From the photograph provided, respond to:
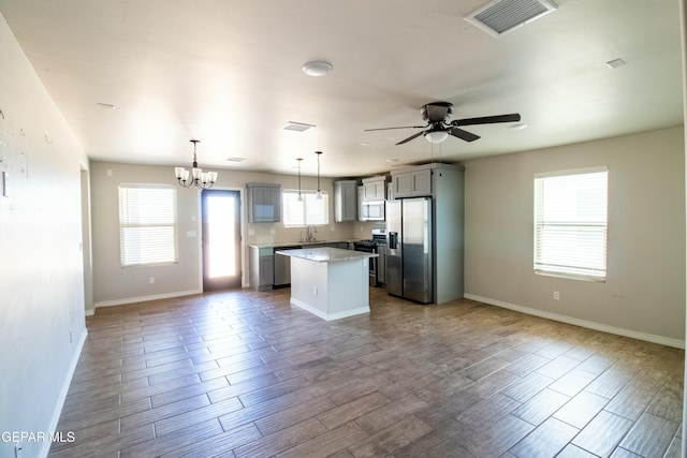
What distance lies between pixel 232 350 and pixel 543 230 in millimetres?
4749

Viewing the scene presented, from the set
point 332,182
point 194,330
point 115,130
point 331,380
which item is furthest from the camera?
point 332,182

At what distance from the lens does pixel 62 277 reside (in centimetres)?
303

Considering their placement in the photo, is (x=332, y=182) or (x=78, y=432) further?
(x=332, y=182)

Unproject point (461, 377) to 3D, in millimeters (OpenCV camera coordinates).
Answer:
(1133, 1428, 3215)

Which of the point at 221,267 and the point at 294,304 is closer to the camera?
the point at 294,304

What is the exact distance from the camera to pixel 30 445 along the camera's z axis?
75.0 inches

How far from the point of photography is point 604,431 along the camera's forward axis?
2.42 meters

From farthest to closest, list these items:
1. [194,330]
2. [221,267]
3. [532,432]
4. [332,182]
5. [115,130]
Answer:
[332,182] → [221,267] → [194,330] → [115,130] → [532,432]

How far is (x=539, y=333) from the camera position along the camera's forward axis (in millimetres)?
4414

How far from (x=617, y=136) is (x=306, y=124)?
3979mm

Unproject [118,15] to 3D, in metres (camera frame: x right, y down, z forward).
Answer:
(-1.12, -1.06, 1.66)

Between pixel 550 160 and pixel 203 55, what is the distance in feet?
16.0

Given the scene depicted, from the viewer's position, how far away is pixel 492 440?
232cm

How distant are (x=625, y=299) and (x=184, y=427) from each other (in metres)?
5.18

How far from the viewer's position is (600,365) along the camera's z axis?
3469mm

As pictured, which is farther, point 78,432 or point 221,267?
point 221,267

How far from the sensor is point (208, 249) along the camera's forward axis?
22.7ft

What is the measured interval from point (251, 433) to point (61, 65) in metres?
2.83

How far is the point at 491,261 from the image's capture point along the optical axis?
5.78 meters

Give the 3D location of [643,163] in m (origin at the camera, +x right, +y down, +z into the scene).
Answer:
(3.69, -0.81, 4.10)

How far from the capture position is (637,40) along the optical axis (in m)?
1.98

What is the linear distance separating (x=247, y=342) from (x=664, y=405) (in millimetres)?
4043
